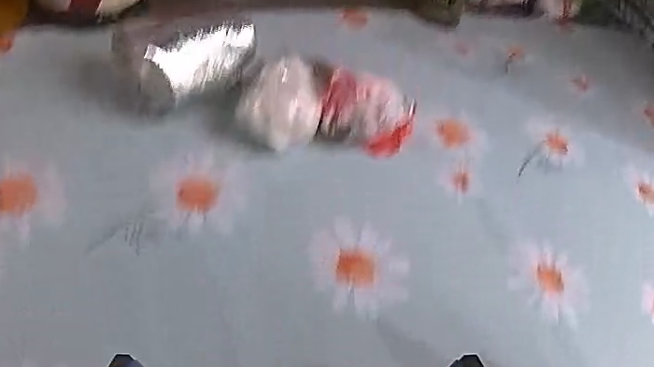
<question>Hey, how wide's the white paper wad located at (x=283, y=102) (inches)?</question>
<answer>2.0</answer>
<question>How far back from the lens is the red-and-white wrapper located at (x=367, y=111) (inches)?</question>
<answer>14.1</answer>
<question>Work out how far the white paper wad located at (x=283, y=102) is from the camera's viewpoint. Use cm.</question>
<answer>34.1</answer>
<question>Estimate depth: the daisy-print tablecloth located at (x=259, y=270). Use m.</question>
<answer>0.303</answer>
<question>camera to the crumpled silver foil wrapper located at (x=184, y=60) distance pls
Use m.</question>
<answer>0.334</answer>
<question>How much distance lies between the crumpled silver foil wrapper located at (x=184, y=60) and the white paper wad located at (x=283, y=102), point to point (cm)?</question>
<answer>6.5</answer>
